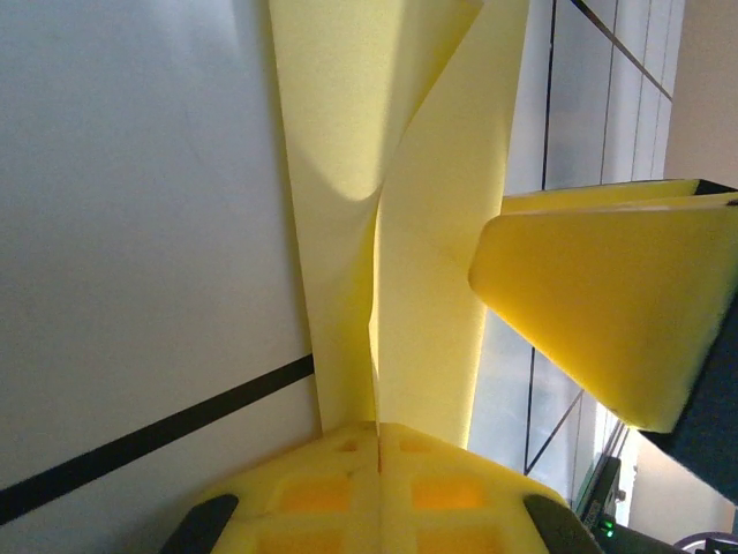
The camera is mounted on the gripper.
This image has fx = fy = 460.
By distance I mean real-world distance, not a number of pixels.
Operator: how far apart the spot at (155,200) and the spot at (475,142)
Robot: ~71mm.
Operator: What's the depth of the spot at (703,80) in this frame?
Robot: ~484mm.
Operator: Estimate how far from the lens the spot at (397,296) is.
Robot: ~96mm.
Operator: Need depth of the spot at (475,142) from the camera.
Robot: ~102mm.
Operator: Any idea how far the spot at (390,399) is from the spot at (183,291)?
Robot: ~54mm.
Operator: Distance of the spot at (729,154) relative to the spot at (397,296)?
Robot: ~562mm.
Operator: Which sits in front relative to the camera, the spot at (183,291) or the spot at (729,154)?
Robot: The spot at (183,291).
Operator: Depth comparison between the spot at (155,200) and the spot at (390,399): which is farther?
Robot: The spot at (390,399).
